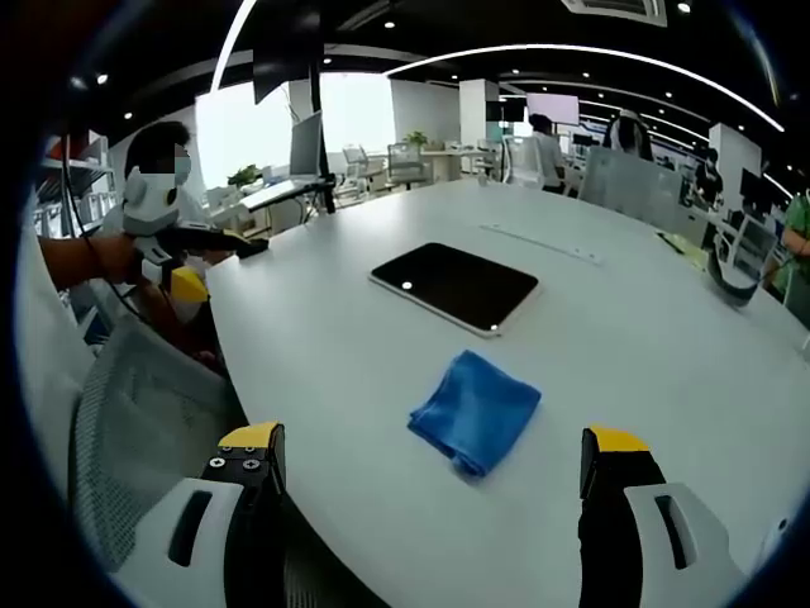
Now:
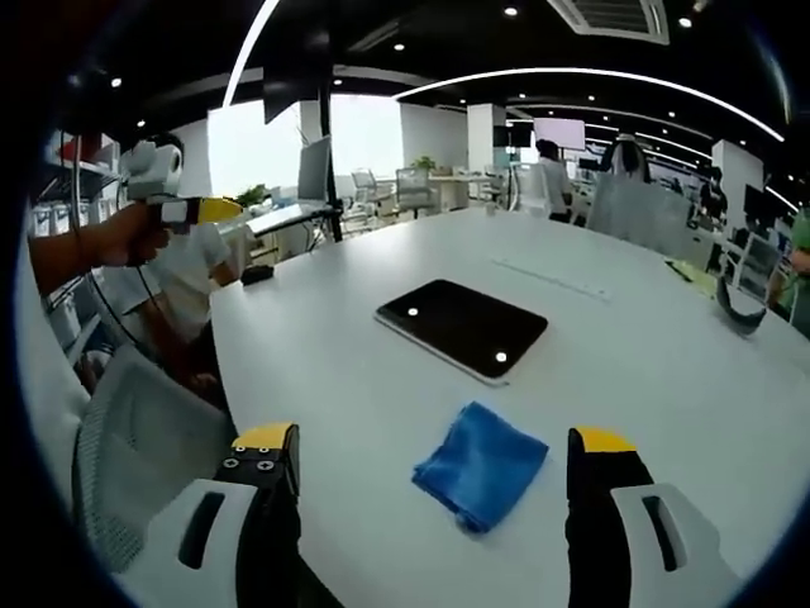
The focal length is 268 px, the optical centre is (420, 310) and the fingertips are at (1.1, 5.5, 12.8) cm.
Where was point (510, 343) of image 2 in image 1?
[502, 300]
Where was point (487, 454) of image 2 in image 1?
[482, 400]
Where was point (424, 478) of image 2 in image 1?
[419, 423]
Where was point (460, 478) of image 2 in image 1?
[455, 423]
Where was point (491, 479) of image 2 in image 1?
[486, 424]
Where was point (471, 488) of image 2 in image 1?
[467, 433]
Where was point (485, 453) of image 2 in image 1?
[479, 399]
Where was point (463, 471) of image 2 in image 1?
[458, 417]
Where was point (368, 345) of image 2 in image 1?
[362, 304]
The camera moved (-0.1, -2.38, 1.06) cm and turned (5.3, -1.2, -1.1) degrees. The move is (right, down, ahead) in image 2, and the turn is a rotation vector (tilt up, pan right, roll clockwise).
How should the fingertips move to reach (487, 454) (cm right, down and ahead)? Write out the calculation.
In image 1: (482, 400)
Lens distortion: too large to triangulate
Depth ≈ 19.4 cm
Right of the camera ≈ 5.6 cm
Down from the camera ≈ 11.9 cm
Offset = (right, down, depth) − fingertips = (5.6, 11.9, 19.4) − (1.1, 5.5, 12.8) = (4.5, 6.4, 6.6) cm
Between the fingers? no
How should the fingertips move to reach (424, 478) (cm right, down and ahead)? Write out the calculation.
In image 1: (419, 423)
Lens distortion: too large to triangulate
Depth ≈ 18.8 cm
Right of the camera ≈ 0.3 cm
Down from the camera ≈ 13.7 cm
Offset = (right, down, depth) − fingertips = (0.3, 13.7, 18.8) − (1.1, 5.5, 12.8) = (-0.8, 8.2, 6.0) cm
Between the fingers? no
